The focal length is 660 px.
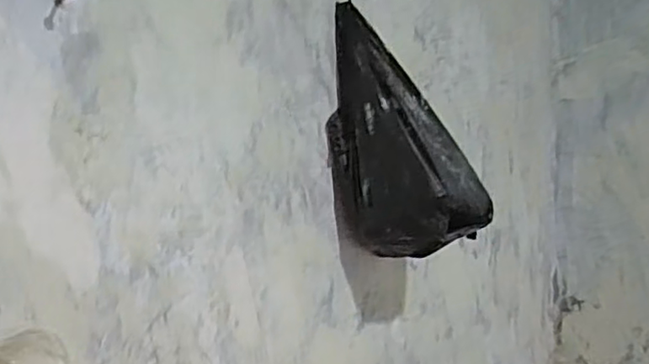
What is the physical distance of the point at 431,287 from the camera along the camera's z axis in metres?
0.746

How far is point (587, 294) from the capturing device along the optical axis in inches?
42.42

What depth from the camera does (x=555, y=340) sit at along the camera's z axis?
1.094m

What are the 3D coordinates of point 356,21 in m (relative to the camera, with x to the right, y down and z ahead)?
(0.029, -0.144, 0.596)

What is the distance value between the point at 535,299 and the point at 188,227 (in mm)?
738

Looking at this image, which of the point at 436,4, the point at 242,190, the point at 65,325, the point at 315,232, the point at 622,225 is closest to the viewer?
the point at 65,325

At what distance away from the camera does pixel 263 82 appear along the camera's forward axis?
0.520m

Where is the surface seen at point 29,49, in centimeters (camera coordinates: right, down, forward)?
(-16.1, -7.2, 37.0)

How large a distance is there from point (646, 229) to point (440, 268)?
458mm

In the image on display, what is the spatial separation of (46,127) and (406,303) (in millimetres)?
440

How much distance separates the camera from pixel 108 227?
407 millimetres

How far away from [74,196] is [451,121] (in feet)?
1.678

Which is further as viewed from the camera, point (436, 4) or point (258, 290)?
point (436, 4)

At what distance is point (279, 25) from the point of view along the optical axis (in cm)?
53.3

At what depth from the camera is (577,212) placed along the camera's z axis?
1063 millimetres

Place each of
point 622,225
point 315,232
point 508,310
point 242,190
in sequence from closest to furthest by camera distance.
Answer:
point 242,190 < point 315,232 < point 508,310 < point 622,225

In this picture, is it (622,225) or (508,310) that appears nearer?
(508,310)

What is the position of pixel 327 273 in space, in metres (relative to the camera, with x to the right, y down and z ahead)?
(0.003, 0.083, 0.589)

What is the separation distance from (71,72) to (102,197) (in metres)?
0.075

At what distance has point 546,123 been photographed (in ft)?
3.428

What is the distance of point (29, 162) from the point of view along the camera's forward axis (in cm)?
37.0

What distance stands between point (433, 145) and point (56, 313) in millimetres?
328

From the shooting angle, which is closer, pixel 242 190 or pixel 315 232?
pixel 242 190
